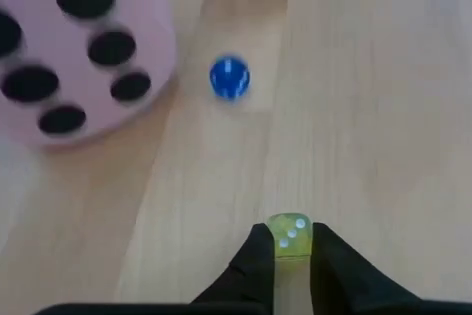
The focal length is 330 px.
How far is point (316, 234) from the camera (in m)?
0.096
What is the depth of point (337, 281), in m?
0.069
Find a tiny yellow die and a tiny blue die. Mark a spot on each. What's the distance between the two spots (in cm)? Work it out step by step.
Tiny yellow die: pixel (289, 225), depth ≈ 10.7 cm
Tiny blue die: pixel (229, 71), depth ≈ 15.0 cm
Offset in the image plane ≈ 6.9 cm
Depth offset = 15.0 - 10.7 = 4.3 cm
Distance = √(offset in the image plane² + depth offset²) = √(6.9² + 4.3²) = 8.1 cm
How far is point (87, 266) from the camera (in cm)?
12.2
